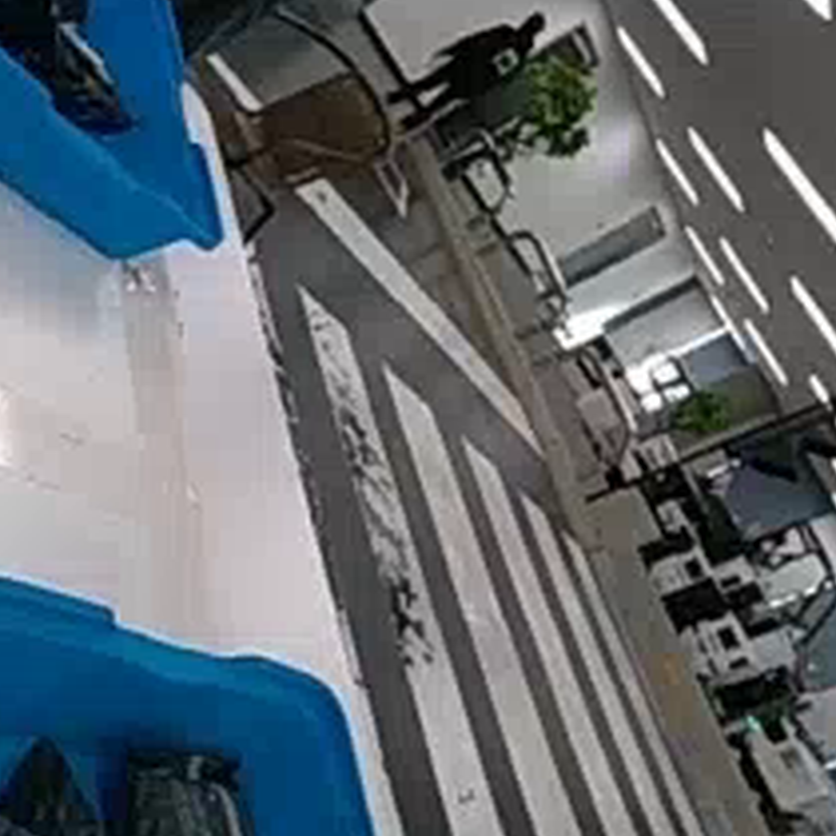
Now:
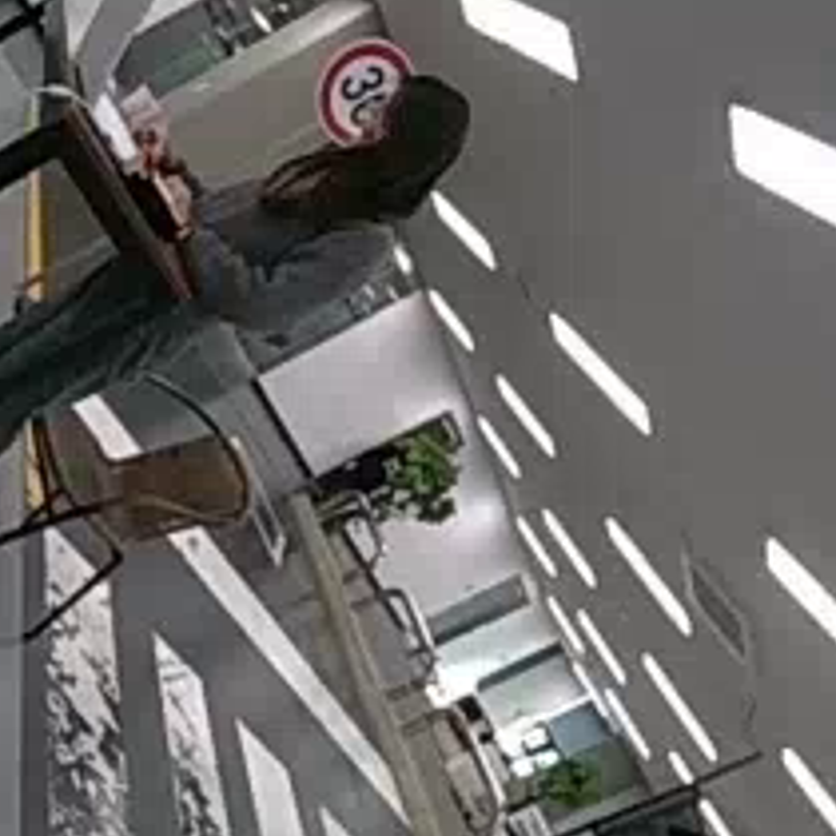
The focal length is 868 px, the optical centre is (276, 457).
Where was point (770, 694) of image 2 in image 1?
out of view
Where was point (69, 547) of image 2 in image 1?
hidden
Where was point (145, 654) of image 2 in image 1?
[294, 308]
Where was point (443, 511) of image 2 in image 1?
[576, 142]
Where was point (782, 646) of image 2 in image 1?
out of view
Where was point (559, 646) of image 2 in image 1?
[696, 280]
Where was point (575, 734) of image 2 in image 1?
[708, 366]
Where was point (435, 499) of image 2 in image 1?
[567, 130]
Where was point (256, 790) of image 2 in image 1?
[405, 422]
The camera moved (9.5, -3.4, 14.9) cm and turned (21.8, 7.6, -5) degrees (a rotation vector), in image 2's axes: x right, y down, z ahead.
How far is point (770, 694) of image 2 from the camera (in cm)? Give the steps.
Same point in image 1: out of view, so can't triangulate
Depth ≈ 579.0 cm
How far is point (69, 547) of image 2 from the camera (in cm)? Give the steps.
Same point in image 1: hidden, so can't triangulate
Depth ≈ 315.9 cm
